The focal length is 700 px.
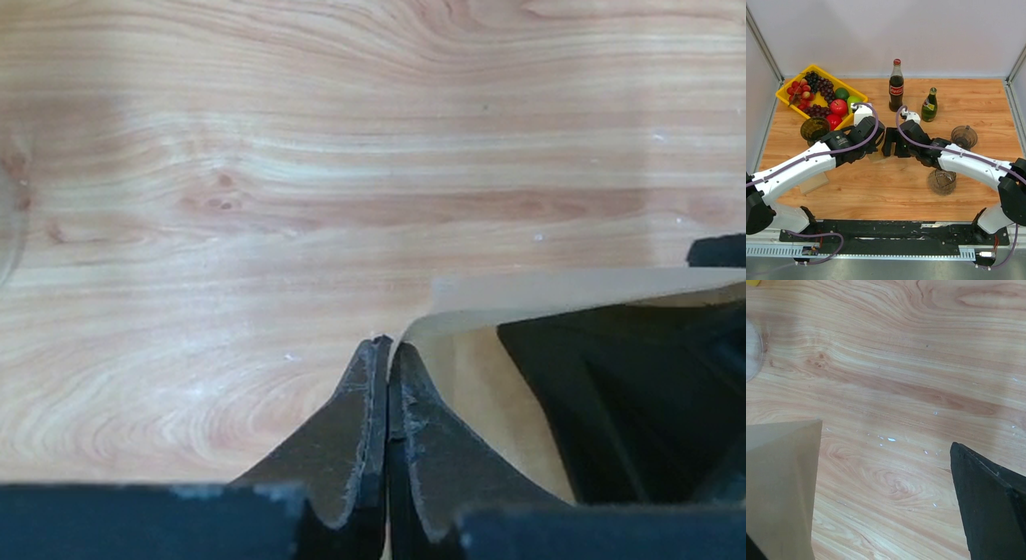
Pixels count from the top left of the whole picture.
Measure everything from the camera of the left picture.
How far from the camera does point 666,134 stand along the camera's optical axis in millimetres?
323

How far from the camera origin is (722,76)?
0.323m

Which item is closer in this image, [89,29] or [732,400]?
[732,400]

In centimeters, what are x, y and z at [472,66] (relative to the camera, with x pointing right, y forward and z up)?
(4.5, 31.7, 9.8)

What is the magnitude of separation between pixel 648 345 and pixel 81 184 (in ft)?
0.844

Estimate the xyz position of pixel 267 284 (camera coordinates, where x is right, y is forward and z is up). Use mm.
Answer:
(-47, 317, -2)

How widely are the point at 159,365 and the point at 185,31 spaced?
0.150m

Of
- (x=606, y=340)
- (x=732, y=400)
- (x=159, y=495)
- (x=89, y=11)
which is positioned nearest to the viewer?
(x=159, y=495)

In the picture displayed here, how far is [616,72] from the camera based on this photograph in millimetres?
320

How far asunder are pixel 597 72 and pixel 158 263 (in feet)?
0.720

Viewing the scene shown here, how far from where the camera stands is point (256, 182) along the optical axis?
0.315m

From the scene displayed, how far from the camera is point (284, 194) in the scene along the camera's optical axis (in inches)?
12.42

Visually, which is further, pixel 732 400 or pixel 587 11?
pixel 587 11

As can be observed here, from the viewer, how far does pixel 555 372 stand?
0.174m

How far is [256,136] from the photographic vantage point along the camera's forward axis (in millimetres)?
313

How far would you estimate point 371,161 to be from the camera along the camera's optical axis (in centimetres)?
31.7

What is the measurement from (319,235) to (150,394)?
105 millimetres
